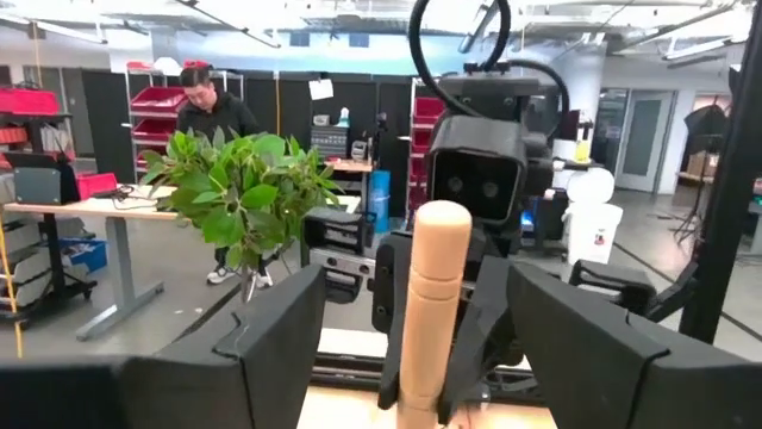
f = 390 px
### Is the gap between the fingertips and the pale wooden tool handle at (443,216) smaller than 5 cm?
Yes.

